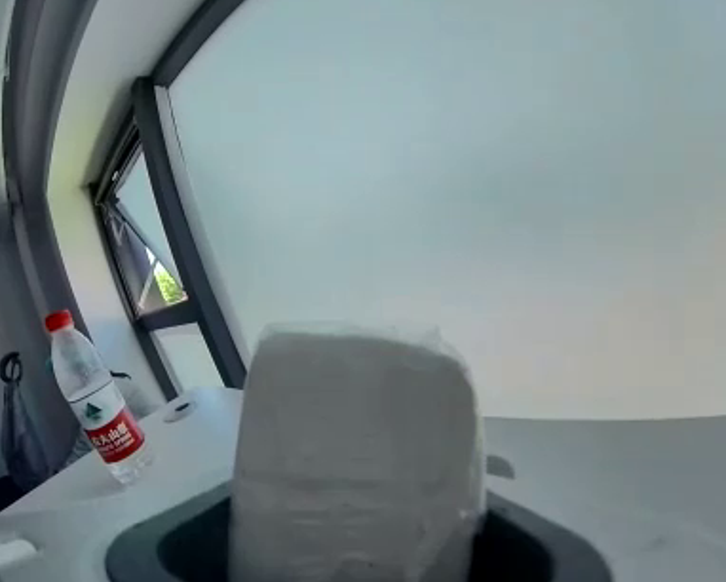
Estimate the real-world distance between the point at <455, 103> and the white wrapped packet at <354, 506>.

Best guess: 62.2 cm.

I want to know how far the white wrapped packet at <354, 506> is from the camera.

6.2 cm, roughly.

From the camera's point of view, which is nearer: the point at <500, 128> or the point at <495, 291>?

That's the point at <500, 128>.

